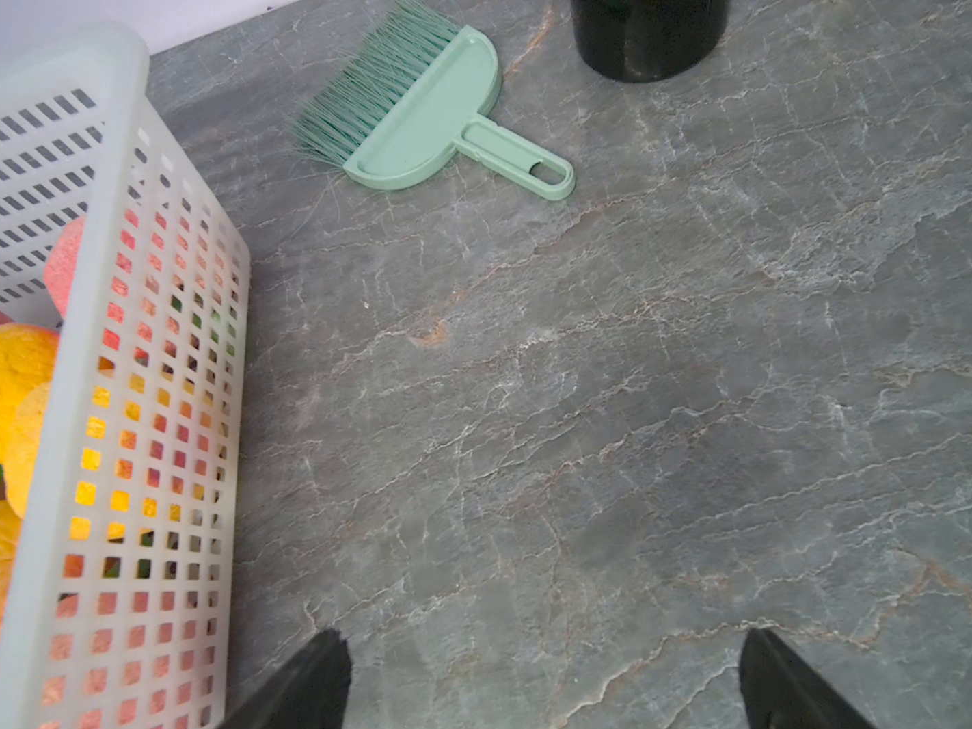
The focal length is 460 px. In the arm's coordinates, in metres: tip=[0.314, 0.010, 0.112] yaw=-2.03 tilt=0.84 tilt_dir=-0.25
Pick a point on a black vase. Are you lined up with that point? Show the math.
Black vase: at (640, 41)
Where the gripper would land if it went straight down: (595, 623)
Gap right in the image ≈ 0.034 m
Gap up in the image ≈ 0.269 m
Image right, in the arm's axes = (cos(yaw), sin(yaw)) = (cos(-2.03), sin(-2.03)) = (-0.443, -0.896)
Image up, in the arm's axes = (-sin(yaw), cos(yaw)) = (0.896, -0.443)
Move = gap right × image right + gap up × image up = 0.034 × (-0.443, -0.896) + 0.269 × (0.896, -0.443) = (0.226, -0.150) m
Goal = tip + move = (0.314, 0.010) + (0.226, -0.150) = (0.540, -0.140) m
Distance to move = √(0.226² + (-0.150)²) = 0.271 m
Lined up (within 0.02 m)? 0.271 ≥ 0.02, so no
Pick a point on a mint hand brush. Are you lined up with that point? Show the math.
Mint hand brush: at (407, 104)
Where the gripper would land if it went straight down: (595, 623)
Gap right in the image ≈ -0.108 m
Gap up in the image ≈ 0.276 m
Image right, in the arm's axes = (cos(yaw), sin(yaw)) = (cos(-2.03), sin(-2.03)) = (-0.443, -0.896)
Image up, in the arm's axes = (-sin(yaw), cos(yaw)) = (0.896, -0.443)
Move = gap right × image right + gap up × image up = -0.108 × (-0.443, -0.896) + 0.276 × (0.896, -0.443) = (0.295, -0.026) m
Goal = tip + move = (0.314, 0.010) + (0.295, -0.026) = (0.609, -0.016) m
Distance to move = √(0.295² + (-0.026)²) = 0.296 m
Lined up (within 0.02 m)? 0.296 ≥ 0.02, so no
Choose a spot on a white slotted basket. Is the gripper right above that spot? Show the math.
White slotted basket: at (38, 146)
Where the gripper would land if it went straight down: (595, 623)
Gap right in the image ≈ -0.270 m
Gap up in the image ≈ 0.206 m
Image right, in the arm's axes = (cos(yaw), sin(yaw)) = (cos(-2.03), sin(-2.03)) = (-0.443, -0.896)
Image up, in the arm's axes = (-sin(yaw), cos(yaw)) = (0.896, -0.443)
Move = gap right × image right + gap up × image up = -0.270 × (-0.443, -0.896) + 0.206 × (0.896, -0.443) = (0.304, 0.151) m
Goal = tip + move = (0.314, 0.010) + (0.304, 0.151) = (0.618, 0.161) m
Distance to move = √(0.304² + 0.151²) = 0.339 m
Lined up (within 0.02 m)? 0.339 ≥ 0.02, so no
